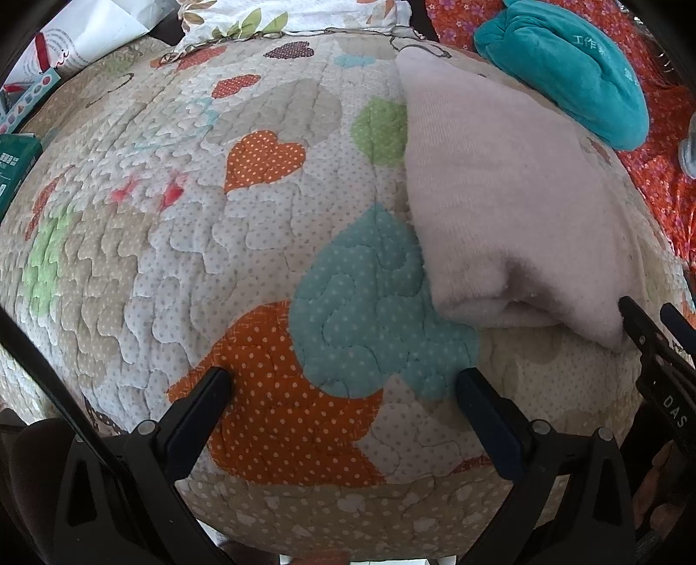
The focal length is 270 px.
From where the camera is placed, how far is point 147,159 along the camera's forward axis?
157mm

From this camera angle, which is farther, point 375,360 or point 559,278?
point 375,360

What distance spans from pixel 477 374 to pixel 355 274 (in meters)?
0.069

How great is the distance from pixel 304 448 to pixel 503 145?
17.5 centimetres

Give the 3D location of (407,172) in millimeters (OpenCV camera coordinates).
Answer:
(30, -57, 117)

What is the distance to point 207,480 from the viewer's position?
0.299 ft

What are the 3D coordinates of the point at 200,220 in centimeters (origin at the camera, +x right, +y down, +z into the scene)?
(-8.0, -4.0, 13.0)

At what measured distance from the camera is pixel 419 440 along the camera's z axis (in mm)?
98

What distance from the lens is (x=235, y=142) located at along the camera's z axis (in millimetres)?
162

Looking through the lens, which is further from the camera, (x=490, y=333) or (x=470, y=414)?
(x=490, y=333)

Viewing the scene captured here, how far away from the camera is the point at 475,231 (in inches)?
3.09

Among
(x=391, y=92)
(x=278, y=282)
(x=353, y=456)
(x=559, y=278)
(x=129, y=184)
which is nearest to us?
(x=559, y=278)

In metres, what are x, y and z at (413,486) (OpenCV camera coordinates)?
(0.030, 0.087, 0.094)

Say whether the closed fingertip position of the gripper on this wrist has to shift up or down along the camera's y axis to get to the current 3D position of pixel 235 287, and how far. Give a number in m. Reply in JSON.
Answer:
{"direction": "up", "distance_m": 0.037}

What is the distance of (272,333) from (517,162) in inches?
5.64

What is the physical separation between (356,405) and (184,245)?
0.117m

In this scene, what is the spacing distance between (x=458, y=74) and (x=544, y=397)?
224mm

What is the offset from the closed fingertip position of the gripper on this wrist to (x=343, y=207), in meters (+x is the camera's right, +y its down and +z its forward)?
(0.000, -0.079, 0.006)

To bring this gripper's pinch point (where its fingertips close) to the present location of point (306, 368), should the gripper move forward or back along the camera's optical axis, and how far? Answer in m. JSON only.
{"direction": "back", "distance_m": 0.024}

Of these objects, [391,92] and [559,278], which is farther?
[391,92]

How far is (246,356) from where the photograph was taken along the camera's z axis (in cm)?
10.6

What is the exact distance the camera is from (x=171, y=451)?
0.055 m

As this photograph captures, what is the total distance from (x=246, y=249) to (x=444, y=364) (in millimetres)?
107

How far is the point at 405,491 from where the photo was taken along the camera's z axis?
94 millimetres

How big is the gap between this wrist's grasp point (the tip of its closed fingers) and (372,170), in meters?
0.111

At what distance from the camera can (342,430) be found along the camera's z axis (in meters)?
0.099

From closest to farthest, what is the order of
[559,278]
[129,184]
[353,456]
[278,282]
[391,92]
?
[559,278] → [353,456] → [278,282] → [129,184] → [391,92]
